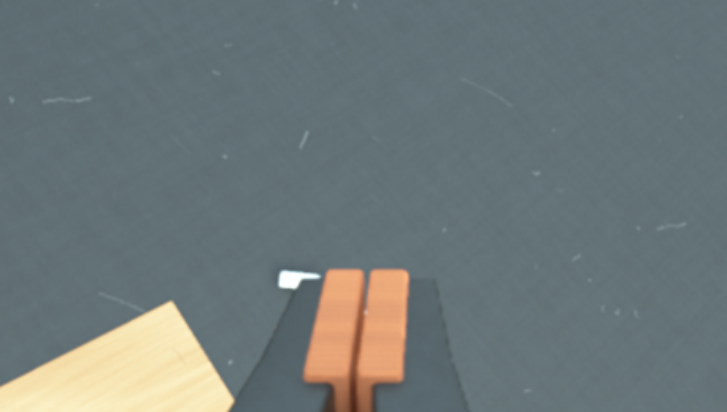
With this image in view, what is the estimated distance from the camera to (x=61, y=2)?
1.292 ft

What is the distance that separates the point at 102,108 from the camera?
37.5 centimetres

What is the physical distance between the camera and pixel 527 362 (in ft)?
1.23

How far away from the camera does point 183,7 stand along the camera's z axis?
1.350ft

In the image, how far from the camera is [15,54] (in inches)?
14.77

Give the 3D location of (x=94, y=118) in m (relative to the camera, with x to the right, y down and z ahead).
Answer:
(-0.108, -0.036, 0.371)

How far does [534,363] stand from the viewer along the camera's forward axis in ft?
1.23

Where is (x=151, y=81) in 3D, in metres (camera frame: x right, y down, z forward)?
(-0.089, -0.053, 0.388)

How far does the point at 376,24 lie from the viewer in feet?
1.45

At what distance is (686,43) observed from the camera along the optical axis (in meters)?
0.51

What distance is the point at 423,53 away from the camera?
0.44 m
